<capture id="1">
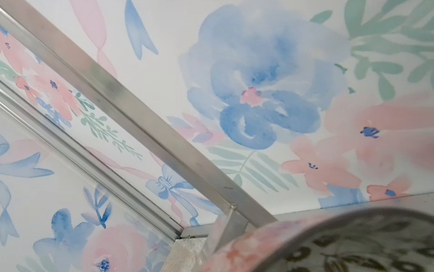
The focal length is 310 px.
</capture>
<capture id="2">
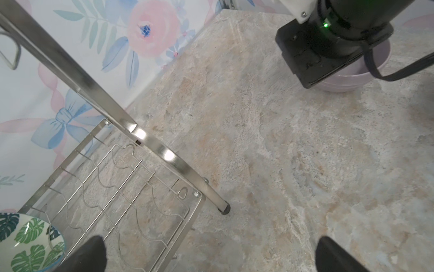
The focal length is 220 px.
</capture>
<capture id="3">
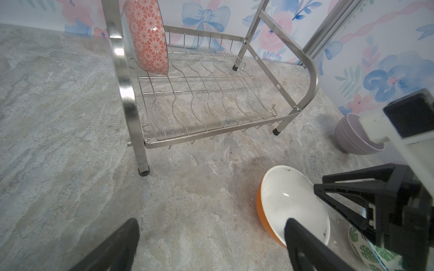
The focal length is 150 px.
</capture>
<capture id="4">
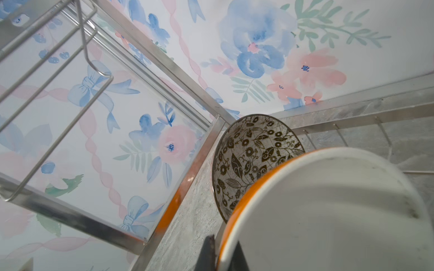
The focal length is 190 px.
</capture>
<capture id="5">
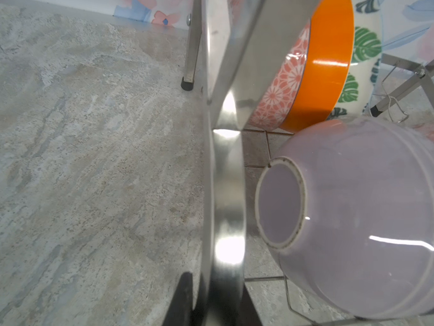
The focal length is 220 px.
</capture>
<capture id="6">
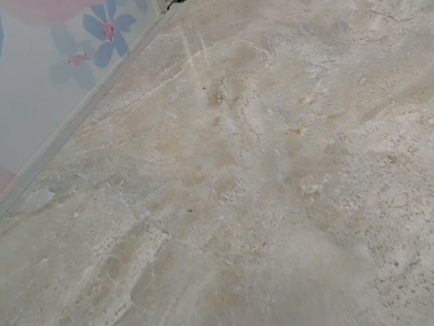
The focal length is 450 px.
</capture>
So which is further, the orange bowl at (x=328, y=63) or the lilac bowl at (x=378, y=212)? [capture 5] orange bowl
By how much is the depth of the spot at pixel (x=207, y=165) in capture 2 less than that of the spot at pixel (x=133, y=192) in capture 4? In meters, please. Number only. 0.24
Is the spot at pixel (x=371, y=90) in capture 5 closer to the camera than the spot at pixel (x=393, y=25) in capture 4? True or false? True
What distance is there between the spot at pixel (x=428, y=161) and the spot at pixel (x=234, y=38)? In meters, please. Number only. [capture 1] 0.18
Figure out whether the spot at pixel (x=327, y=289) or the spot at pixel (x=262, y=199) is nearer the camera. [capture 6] spot at pixel (x=327, y=289)
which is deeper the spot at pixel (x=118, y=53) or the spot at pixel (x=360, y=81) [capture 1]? spot at pixel (x=118, y=53)
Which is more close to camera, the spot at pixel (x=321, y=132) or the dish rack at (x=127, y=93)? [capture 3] dish rack at (x=127, y=93)
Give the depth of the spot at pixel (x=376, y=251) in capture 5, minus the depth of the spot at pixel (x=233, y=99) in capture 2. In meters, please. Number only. -0.32
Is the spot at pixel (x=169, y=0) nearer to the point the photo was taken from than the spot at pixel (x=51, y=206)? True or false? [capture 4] False
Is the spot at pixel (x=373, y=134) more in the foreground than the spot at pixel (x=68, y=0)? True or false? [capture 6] True
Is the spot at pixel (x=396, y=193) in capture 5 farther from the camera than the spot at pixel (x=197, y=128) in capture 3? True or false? False
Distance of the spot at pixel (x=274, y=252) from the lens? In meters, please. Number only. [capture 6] 0.23
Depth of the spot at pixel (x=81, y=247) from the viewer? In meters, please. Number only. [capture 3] 0.17
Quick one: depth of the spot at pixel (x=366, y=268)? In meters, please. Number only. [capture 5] 0.10
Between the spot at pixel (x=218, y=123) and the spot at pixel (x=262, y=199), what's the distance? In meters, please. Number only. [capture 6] 0.07
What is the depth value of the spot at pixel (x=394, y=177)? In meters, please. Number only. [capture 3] 0.16
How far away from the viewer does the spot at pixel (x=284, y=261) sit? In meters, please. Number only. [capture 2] 0.26
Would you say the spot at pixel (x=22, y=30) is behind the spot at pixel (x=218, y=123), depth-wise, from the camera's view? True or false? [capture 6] True
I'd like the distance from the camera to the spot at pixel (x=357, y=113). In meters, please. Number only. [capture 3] 0.57
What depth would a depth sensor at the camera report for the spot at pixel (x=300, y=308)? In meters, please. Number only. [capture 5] 0.21
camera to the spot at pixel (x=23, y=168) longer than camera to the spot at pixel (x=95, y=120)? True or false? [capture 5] False
